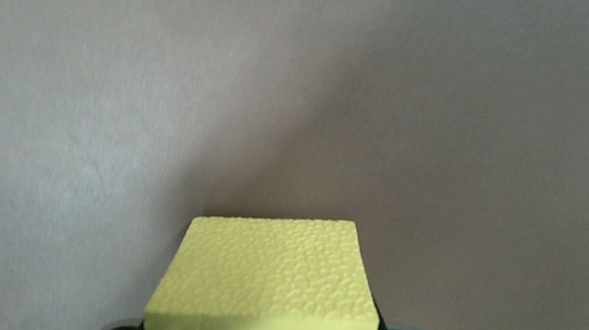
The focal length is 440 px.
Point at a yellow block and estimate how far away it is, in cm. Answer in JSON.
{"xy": [261, 315], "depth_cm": 10.9}
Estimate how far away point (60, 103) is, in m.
0.156
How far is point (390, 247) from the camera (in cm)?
17.9
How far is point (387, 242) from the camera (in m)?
0.178
